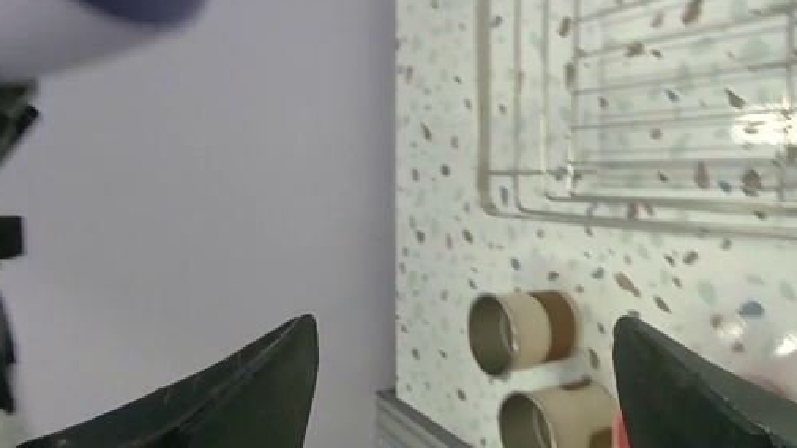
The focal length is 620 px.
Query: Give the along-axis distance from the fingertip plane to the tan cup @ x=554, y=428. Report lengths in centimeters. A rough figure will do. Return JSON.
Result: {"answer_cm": 13}
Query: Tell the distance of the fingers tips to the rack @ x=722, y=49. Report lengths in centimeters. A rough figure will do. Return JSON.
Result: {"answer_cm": 38}
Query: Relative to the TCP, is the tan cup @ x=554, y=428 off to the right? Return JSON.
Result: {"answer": true}
